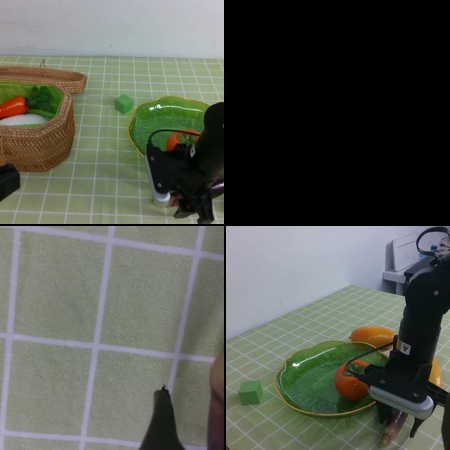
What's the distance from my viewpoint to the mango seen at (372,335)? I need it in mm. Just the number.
673
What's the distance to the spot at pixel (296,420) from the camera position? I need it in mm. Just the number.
536
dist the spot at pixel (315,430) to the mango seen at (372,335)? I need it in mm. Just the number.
267
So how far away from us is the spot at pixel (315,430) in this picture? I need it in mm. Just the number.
512
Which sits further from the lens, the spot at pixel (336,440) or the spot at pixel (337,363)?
spot at pixel (337,363)
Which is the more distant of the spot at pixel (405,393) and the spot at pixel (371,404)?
spot at pixel (371,404)
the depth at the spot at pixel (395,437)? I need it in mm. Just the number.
467
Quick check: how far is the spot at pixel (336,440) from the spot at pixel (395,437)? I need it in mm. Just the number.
103
